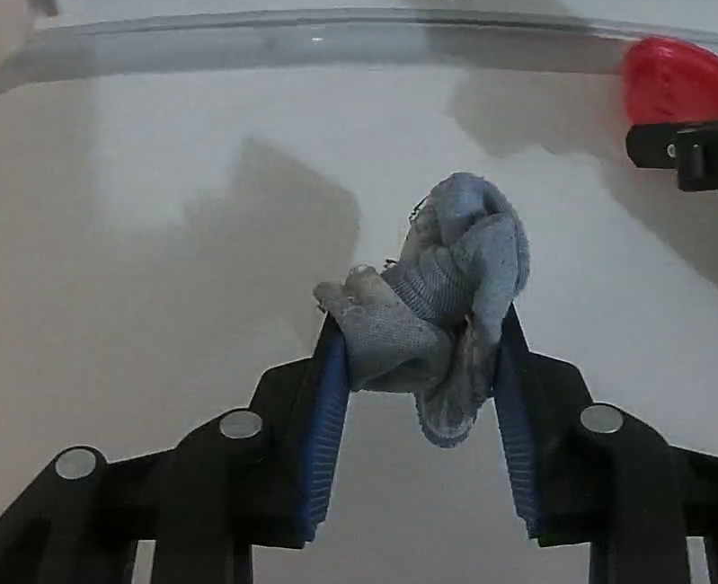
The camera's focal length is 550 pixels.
* **range delta point column 47, row 82 minus point column 360, row 196:** 3.3cm
* **point column 613, row 175 z distance from camera:** 22.8cm
* **which nearer point column 600, row 76 vs point column 646, row 390:** point column 646, row 390
* **point column 618, row 438 depth value:** 7.4cm
